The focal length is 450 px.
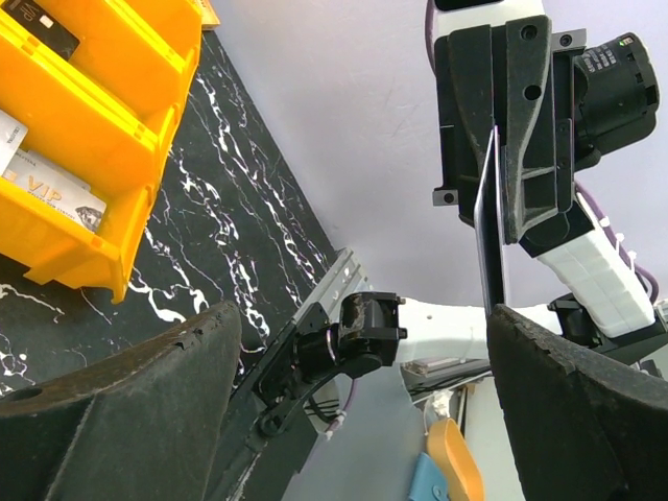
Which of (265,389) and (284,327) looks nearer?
(265,389)

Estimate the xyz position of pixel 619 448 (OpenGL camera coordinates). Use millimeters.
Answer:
(44, -31, -66)

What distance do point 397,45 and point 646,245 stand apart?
49.6cm

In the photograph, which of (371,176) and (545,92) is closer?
(545,92)

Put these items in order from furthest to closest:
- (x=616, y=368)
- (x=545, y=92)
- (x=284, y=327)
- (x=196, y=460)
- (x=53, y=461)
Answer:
(x=284, y=327)
(x=545, y=92)
(x=196, y=460)
(x=616, y=368)
(x=53, y=461)

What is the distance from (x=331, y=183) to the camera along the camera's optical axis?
0.781 m

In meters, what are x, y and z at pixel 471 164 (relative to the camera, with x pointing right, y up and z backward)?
(0.075, 0.047, -0.242)

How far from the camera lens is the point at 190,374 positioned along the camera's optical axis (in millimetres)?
108

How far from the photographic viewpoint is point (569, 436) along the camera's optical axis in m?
0.083

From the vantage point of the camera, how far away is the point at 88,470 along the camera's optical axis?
0.230 ft

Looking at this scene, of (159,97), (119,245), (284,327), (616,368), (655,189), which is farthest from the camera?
(655,189)

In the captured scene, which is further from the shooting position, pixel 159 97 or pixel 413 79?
pixel 413 79

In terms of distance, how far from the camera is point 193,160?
561 millimetres

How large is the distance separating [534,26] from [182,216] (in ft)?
1.322

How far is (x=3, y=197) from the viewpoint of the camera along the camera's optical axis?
281 millimetres

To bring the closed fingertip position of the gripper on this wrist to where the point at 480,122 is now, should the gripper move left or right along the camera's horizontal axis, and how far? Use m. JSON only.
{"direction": "right", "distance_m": 0.061}

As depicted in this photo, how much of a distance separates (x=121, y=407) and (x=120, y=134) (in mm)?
350

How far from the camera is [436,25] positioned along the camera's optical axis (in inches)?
9.63

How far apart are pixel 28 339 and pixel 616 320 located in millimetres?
520

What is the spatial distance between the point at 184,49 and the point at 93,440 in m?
0.580

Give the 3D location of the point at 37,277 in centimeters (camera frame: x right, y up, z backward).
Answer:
(-21.6, -2.0, -34.4)

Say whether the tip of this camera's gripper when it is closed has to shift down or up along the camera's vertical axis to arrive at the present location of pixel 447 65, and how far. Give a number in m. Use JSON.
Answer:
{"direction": "up", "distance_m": 0.120}

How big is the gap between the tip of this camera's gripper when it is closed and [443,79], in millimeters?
158

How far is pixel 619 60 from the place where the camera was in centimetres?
27.2

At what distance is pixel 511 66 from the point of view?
0.215 metres

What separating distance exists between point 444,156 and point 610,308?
0.293 metres

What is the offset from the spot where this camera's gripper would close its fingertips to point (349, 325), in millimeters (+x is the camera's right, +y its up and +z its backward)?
(9, -65, -363)
